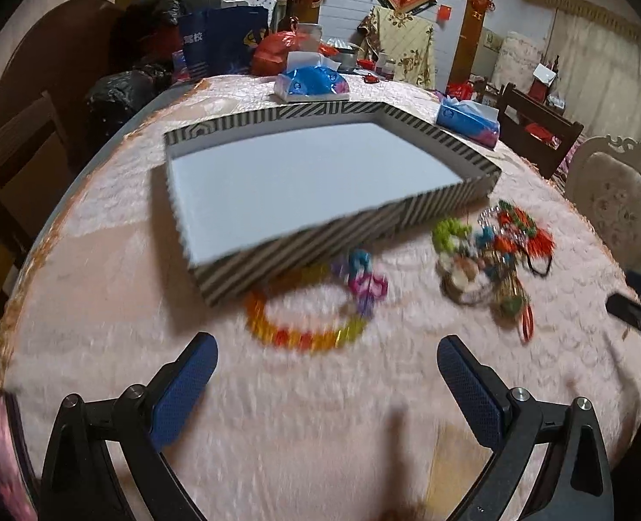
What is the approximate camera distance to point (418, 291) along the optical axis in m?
0.17

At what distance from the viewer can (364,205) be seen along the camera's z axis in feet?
0.74

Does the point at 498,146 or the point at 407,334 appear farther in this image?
the point at 498,146

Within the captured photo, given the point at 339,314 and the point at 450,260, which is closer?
the point at 339,314

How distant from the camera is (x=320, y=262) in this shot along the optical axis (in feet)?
0.58

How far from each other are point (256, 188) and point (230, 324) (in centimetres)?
13.3

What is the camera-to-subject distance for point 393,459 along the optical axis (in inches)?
3.94

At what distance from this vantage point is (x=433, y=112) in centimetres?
52.8

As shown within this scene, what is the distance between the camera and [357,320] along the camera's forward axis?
6.05 inches

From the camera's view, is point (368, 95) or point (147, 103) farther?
point (147, 103)

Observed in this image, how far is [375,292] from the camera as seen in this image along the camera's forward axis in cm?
15.5

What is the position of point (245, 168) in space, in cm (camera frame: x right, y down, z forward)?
(-7.6, -9.3, 25.1)

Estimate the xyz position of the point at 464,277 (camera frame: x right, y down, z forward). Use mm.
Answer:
(106, 12, 175)

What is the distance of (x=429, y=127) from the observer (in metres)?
0.31

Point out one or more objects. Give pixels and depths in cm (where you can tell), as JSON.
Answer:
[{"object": "striped shallow box", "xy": [338, 242], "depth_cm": 17.2}, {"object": "rainbow bead bracelet", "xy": [304, 337]}]

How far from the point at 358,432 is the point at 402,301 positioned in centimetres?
8.7

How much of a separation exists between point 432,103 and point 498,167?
512 mm

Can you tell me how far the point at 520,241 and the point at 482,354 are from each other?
0.486 ft
